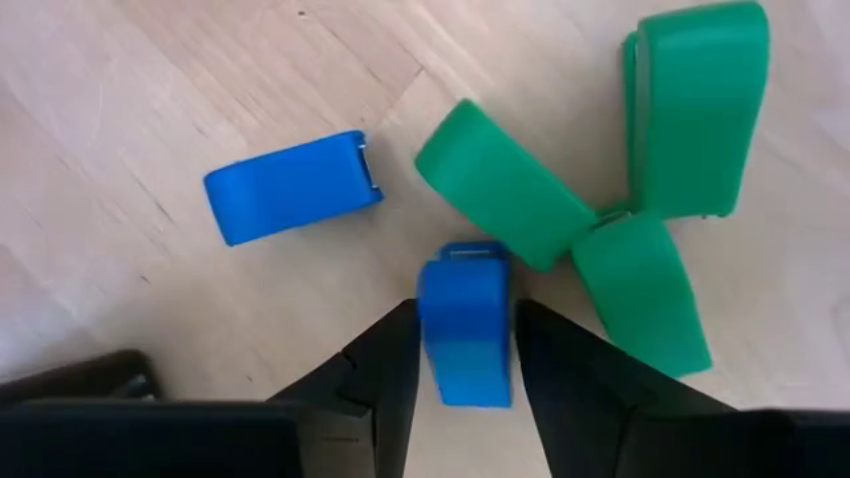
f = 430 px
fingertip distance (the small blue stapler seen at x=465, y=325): 0.8 in
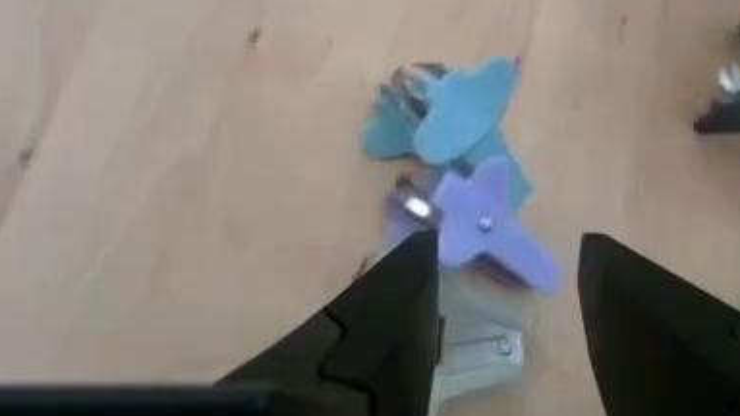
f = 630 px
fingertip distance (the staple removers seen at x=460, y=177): 2.3 in
